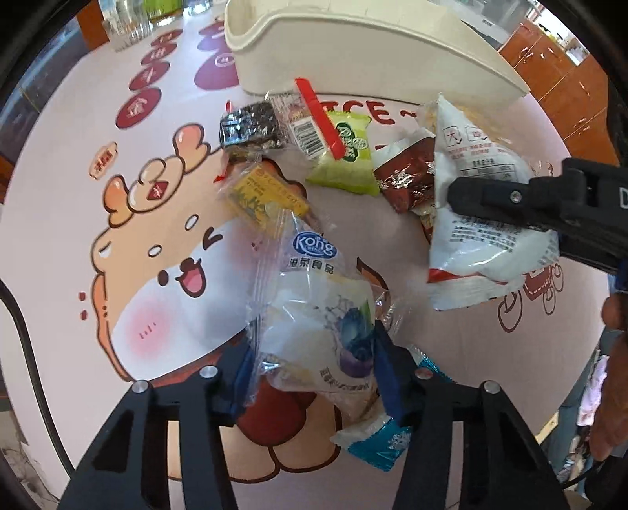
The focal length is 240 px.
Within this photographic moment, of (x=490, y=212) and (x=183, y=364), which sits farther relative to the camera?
(x=183, y=364)

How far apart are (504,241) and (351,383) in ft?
0.31

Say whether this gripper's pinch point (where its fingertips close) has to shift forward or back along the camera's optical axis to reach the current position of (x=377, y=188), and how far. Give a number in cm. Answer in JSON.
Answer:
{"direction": "forward", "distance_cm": 2.2}

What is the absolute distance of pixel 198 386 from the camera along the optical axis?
6.7cm

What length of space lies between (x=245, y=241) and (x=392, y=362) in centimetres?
10.6

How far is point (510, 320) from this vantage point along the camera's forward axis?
157 millimetres

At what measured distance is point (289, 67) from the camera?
0.14 meters

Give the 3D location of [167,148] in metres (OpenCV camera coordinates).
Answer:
(-0.114, -0.092, 0.148)

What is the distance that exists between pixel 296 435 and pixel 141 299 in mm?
130

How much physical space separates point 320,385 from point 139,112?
0.881 feet

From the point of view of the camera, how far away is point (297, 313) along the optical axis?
0.09 m

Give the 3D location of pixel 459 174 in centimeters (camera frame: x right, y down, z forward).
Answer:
(7.3, -4.6, 9.8)

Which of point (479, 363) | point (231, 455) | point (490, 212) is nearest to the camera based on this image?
point (490, 212)

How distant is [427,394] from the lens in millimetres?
64

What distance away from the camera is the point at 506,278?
0.09 metres

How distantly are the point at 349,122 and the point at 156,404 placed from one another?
19.4cm

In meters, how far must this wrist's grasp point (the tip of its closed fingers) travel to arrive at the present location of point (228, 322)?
0.05

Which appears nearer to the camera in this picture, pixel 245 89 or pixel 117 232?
pixel 117 232

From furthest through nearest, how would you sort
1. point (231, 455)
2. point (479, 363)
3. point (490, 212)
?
point (479, 363) → point (231, 455) → point (490, 212)

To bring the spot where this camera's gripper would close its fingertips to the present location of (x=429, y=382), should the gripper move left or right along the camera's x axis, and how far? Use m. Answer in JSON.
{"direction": "right", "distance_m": 0.041}

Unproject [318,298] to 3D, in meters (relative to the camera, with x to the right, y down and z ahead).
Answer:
(0.002, 0.013, 0.092)

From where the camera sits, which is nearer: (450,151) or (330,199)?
(450,151)

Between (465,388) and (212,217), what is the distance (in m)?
0.16

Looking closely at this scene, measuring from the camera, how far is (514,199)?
0.07 meters

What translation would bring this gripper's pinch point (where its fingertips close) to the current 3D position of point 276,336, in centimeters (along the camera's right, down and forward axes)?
(-1.3, -0.8, -4.2)

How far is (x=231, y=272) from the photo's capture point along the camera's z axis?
0.14 metres

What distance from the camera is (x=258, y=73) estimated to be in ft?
0.45
